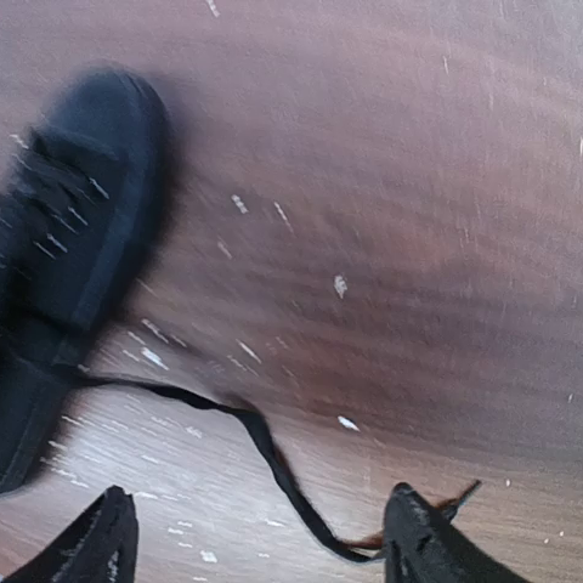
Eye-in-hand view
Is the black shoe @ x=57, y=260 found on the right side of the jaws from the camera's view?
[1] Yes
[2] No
[2] No
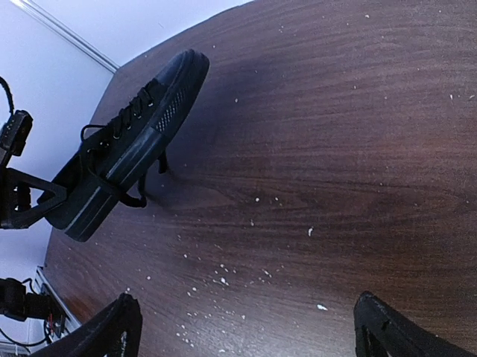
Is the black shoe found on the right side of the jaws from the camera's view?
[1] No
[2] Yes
[1] No
